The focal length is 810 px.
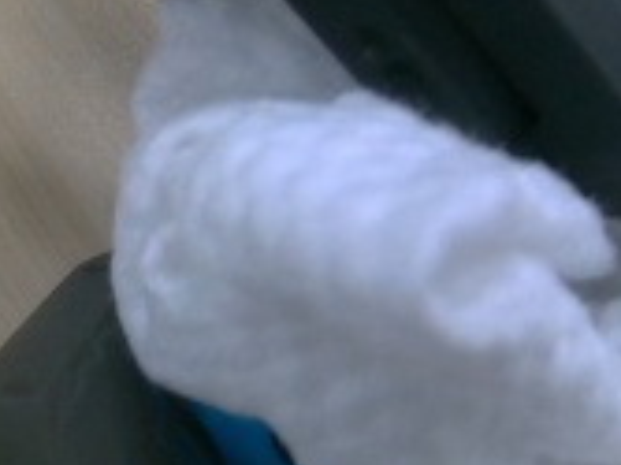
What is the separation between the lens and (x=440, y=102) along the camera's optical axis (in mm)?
62

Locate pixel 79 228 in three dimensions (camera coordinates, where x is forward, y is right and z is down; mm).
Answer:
(122, -34, 0)

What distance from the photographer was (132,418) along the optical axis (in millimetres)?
77

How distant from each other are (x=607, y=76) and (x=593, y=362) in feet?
0.066

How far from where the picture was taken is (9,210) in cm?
12.5

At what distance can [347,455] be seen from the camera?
6.2 cm

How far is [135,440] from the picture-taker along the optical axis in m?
0.077

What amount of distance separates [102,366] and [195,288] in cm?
1.8

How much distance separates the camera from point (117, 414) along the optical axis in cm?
7.4

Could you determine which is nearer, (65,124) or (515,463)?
(515,463)

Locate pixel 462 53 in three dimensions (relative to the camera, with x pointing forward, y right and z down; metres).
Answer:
(0.061, 0.012, -0.014)

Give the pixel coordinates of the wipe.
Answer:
[503, 418]

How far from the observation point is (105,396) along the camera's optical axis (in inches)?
2.85

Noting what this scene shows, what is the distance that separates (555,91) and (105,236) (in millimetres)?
79

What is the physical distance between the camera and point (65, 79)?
0.453 ft
